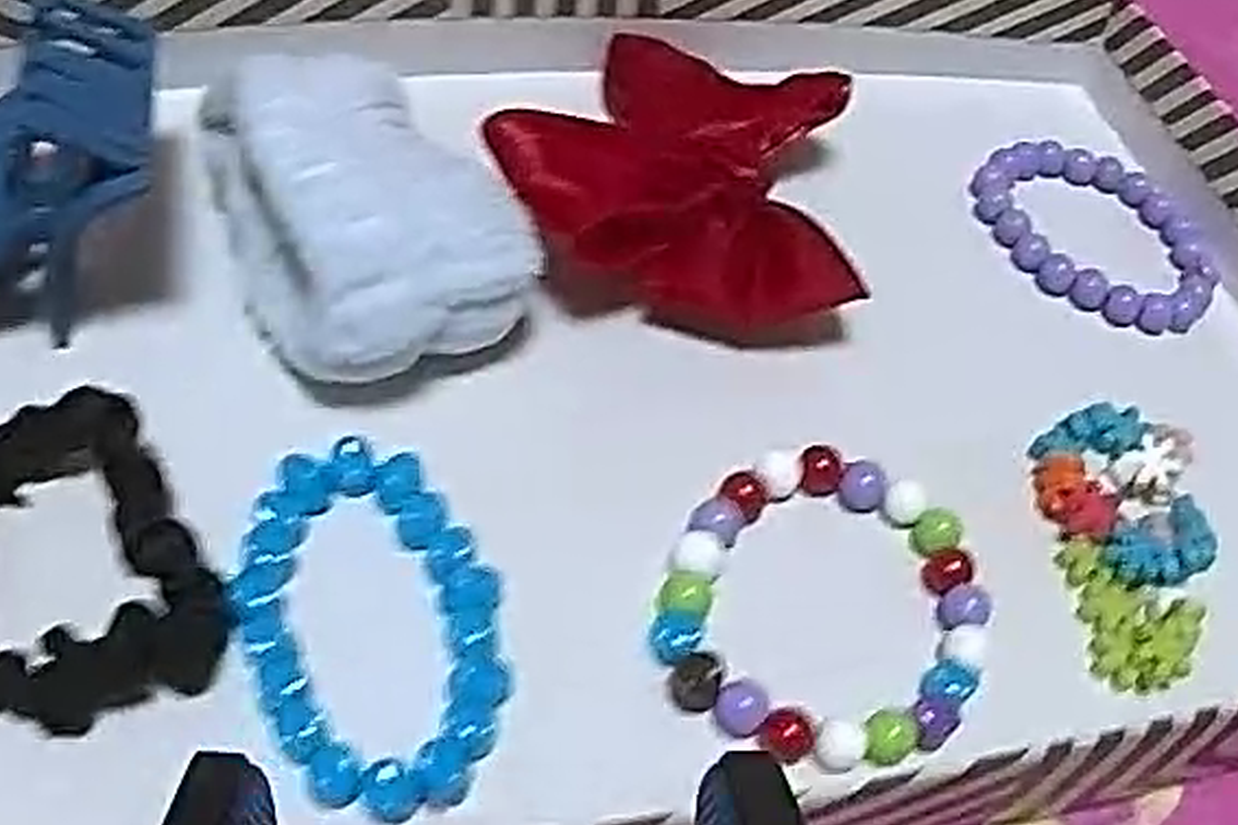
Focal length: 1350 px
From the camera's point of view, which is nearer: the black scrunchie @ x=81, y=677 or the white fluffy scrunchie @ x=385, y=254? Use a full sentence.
When the black scrunchie @ x=81, y=677 and the white fluffy scrunchie @ x=385, y=254 are compared by distance to the camera, the closer is the black scrunchie.
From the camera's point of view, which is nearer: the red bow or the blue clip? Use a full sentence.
When the red bow and the blue clip are compared by distance to the camera, the closer is the blue clip.
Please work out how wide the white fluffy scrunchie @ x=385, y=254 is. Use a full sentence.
A gripper closing on the white fluffy scrunchie @ x=385, y=254 needs an opening of about 5.5 cm.
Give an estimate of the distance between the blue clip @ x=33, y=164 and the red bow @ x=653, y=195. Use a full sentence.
The Euclidean distance from the blue clip @ x=33, y=164 to the red bow @ x=653, y=195 measures 12.6 cm.
